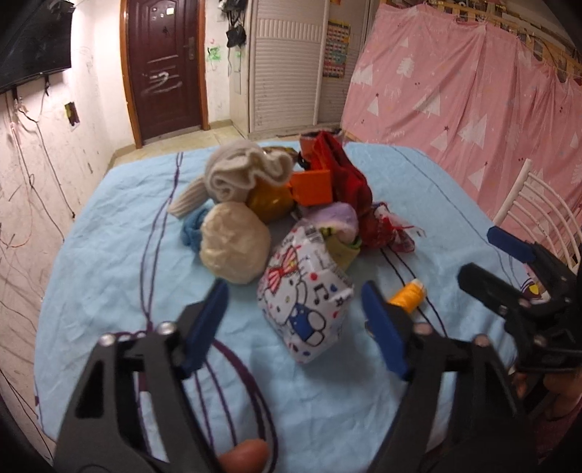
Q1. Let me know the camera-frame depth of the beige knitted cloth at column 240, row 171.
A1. The depth is 14.6 cm.

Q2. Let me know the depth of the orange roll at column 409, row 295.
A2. The depth is 14.2 cm.

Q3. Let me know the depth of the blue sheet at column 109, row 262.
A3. The depth is 15.1 cm.

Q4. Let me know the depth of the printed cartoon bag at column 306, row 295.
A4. The depth is 10.4 cm.

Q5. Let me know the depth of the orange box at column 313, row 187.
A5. The depth is 15.8 cm.

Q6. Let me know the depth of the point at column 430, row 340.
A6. The depth is 6.4 cm.

